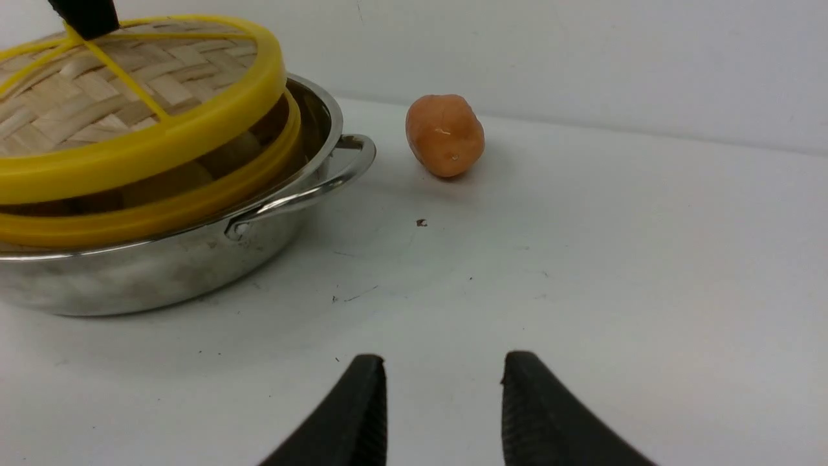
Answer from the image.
Q1. If the lid located at (x=125, y=101) drifted to the left in the image, would it gain clearance from the potato located at (x=444, y=128)? Format: JSON
A1. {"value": "yes"}

Q2. Would a gripper moving from the potato located at (x=444, y=128) to the lid located at (x=125, y=101) need to go rightward in the frame? Format: JSON
A2. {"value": "no"}

Q3. If the pot located at (x=139, y=276) were shoved to the right across the picture, would it head toward the edge or the middle? Format: JSON
A3. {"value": "the middle"}

Q4. A vertical line starts at the photo's centre and slides sideways. To reach a side edge without ever crossing the pot located at (x=139, y=276), which way should it slide, right or left? Format: JSON
A4. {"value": "right"}

